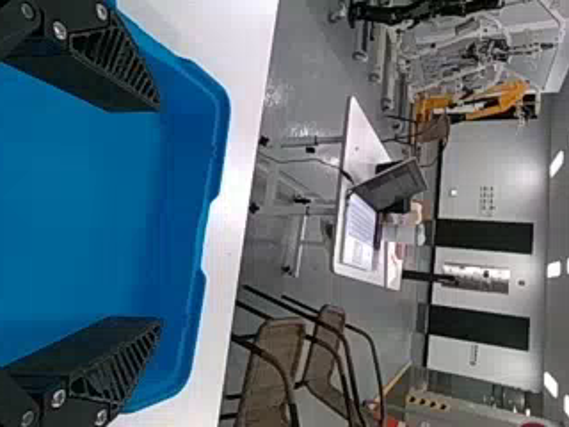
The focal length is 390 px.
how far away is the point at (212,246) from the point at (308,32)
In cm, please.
247.3 cm.
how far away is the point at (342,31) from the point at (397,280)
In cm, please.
220.3 cm.
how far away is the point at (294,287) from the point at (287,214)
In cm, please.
130.6 cm.
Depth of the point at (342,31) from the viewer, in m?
3.196 m.
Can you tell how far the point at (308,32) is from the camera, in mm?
2641 mm.
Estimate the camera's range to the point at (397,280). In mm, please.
2074 mm.
